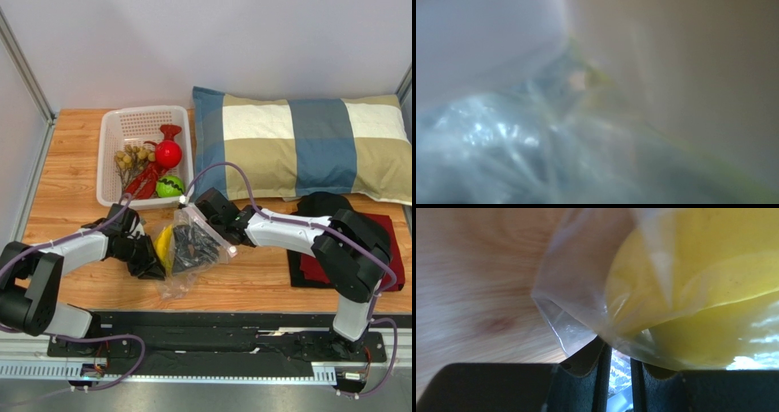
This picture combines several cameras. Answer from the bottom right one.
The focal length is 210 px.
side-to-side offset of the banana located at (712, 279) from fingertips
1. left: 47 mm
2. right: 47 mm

2

